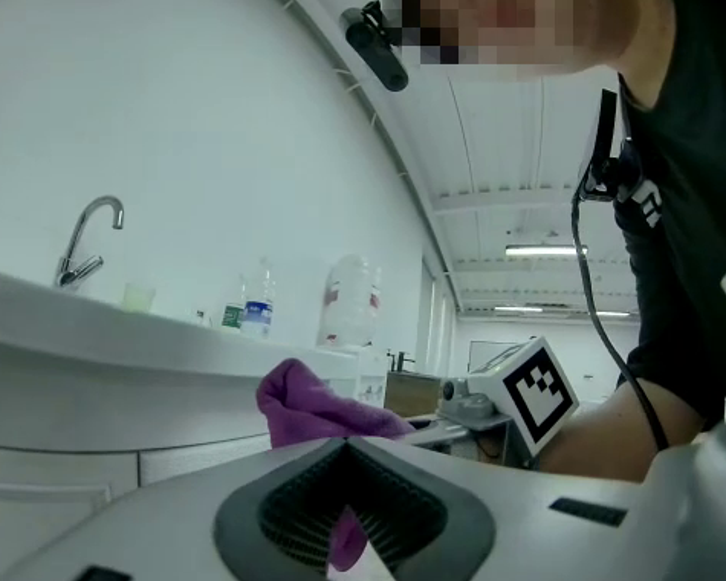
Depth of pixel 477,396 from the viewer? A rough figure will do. 161 millimeters
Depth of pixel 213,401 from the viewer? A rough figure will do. 230 millimeters
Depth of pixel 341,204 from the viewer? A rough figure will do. 1389 millimeters
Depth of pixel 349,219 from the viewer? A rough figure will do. 1466 millimeters
